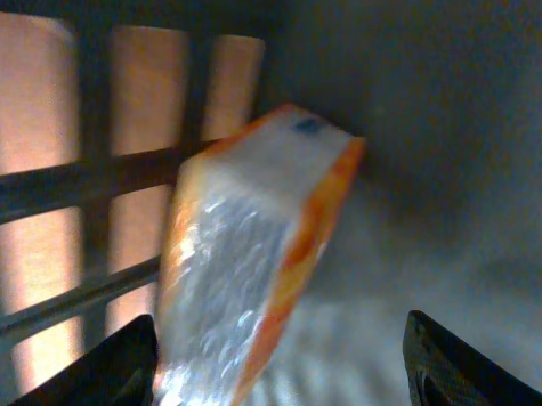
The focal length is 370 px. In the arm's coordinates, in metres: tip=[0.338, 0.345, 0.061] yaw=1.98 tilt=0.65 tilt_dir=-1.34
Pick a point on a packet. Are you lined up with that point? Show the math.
Packet: pixel (248, 252)
Spot straight below the gripper: (279, 332)
Gap right in the picture ≈ 0.003 m
Gap up in the picture ≈ 0.030 m
Picture right, in the arm's axes = (cos(yaw), sin(yaw)) = (cos(1.98), sin(1.98)) = (-0.398, 0.917)
Picture up, in the arm's axes = (-sin(yaw), cos(yaw)) = (-0.917, -0.398)
Move = gap right × picture right + gap up × picture up = 0.003 × (-0.398, 0.917) + 0.030 × (-0.917, -0.398) = (-0.029, -0.009) m
New position = tip + move = (0.338, 0.345) + (-0.029, -0.009) = (0.309, 0.336) m
Distance to move = √((-0.029)² + (-0.009)²) = 0.030 m
Lined up (within 0.02 m)? 0.030 ≥ 0.02, so no
